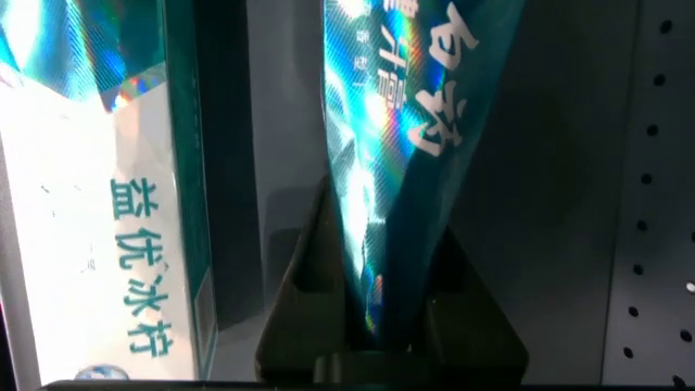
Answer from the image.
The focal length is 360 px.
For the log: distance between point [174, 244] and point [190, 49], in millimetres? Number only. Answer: 69
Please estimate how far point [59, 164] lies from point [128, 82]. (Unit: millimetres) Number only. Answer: 24
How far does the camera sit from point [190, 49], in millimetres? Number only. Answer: 119
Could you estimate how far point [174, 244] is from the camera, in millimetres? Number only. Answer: 90
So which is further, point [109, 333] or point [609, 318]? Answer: point [609, 318]
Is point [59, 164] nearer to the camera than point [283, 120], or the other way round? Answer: point [59, 164]
